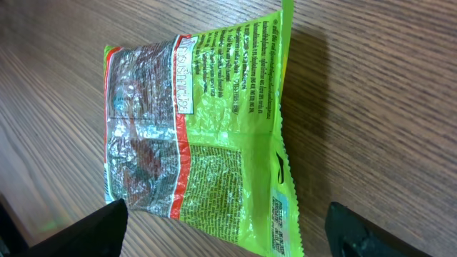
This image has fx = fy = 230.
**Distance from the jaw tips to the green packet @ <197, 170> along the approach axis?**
1.8 inches from the fingertips.

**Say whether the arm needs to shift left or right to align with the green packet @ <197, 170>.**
Confirmed: left.

